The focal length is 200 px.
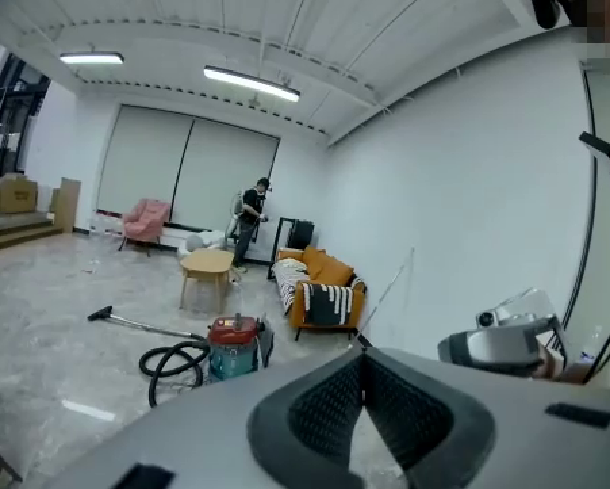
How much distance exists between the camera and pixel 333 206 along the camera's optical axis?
3314mm

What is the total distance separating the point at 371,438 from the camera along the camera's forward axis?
3.050 feet

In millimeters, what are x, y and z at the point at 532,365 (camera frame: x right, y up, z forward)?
(149, -85, 72)

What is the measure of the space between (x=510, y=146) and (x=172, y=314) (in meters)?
2.96

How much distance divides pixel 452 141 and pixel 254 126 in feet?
11.70

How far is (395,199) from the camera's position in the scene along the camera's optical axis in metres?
1.80

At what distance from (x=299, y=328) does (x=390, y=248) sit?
1123 millimetres

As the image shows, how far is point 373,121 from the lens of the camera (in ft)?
8.18

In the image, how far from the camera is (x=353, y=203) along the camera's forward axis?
2.62 metres

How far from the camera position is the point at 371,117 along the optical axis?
258.3cm

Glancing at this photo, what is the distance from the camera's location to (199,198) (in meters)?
3.89

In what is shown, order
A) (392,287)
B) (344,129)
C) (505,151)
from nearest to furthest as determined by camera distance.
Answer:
1. (505,151)
2. (392,287)
3. (344,129)

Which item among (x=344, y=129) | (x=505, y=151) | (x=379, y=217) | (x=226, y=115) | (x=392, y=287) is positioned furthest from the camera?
(x=226, y=115)

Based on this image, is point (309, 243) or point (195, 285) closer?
point (195, 285)

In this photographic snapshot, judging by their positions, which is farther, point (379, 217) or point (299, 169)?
point (299, 169)

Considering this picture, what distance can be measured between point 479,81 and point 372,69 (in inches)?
47.89

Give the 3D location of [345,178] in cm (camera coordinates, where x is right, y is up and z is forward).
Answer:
(59.7, 103.2, 305.1)

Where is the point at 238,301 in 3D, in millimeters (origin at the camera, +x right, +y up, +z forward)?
(-800, -663, 2428)

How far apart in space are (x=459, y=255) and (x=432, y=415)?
4.498 feet

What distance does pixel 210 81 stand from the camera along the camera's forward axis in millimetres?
2828

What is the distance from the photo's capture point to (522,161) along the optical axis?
0.69 m

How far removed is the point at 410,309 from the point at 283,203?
3193 mm
